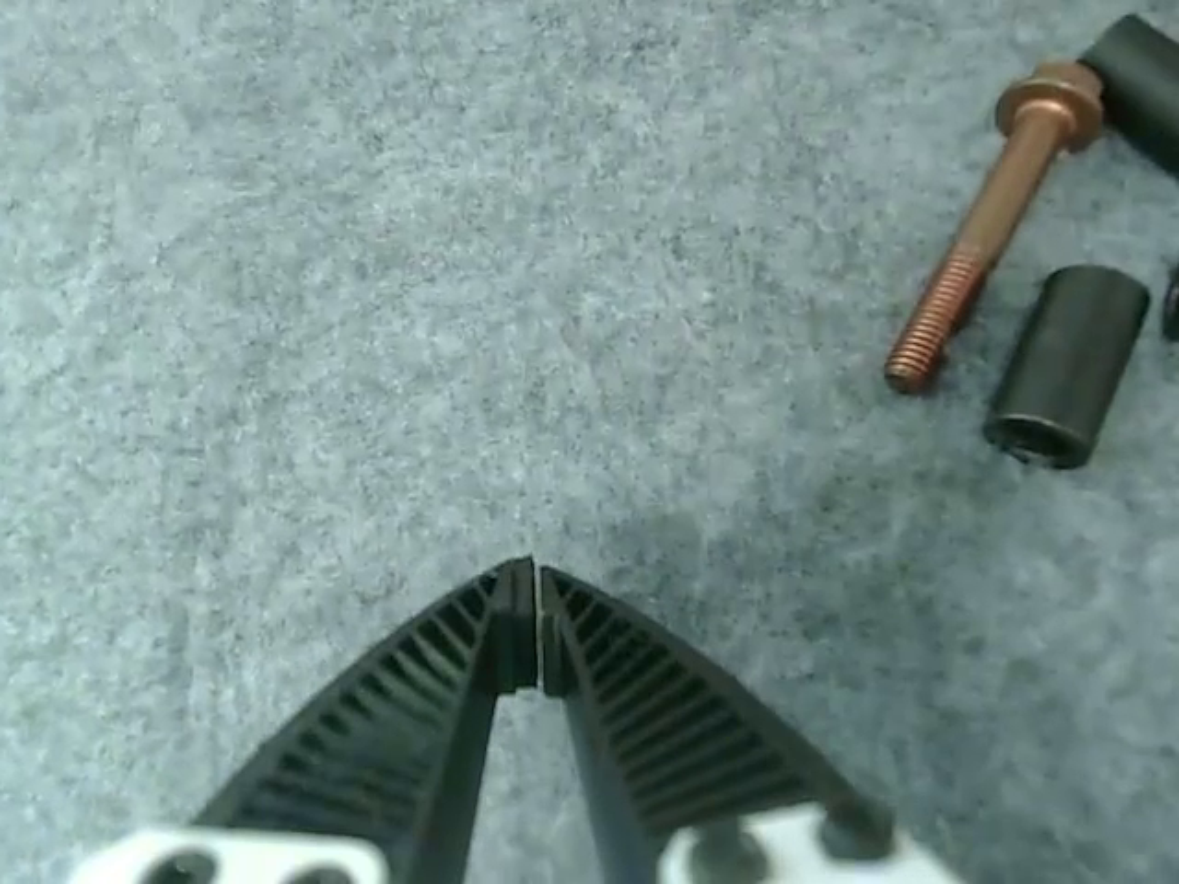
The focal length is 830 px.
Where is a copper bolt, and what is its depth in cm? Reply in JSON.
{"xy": [1050, 111], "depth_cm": 16.8}
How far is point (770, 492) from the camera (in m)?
0.16
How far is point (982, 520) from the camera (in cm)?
15.4
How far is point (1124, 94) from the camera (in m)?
0.17
